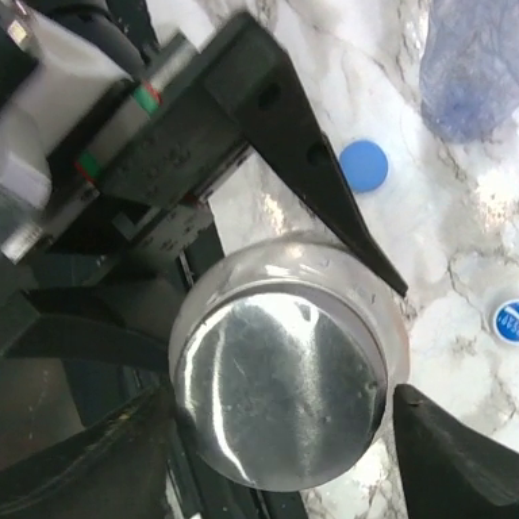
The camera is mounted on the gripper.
**Question:** If the blue cap seen at (364,164) slid straight toward the gripper, which way would it move across this image, right or left?
**Answer:** left

**Question:** In a mirror-image copy of this picture, where would the silver metal lid be relative to the blue cap seen at (364,164): right or left?
**Answer:** right

**Question:** Suppose the blue-and-white cap seen at (512,320) stays put and the silver metal lid gets nudged toward it. Seen from the camera, does the silver metal lid slide right or left?
**Answer:** right

**Question:** If we cropped this photo down to only its left half, would the blue-and-white cap seen at (512,320) still be in it?
**Answer:** no

**Question:** Relative to the silver metal lid, does the blue cap seen at (364,164) belong to the background or the foreground of the shot?
**Answer:** the background

**Question:** If the robot must leave behind whichever item appears nearer the bottom of the photo, which of the blue cap seen at (364,164) or the blue-and-white cap seen at (512,320) does it take?
**Answer:** the blue cap

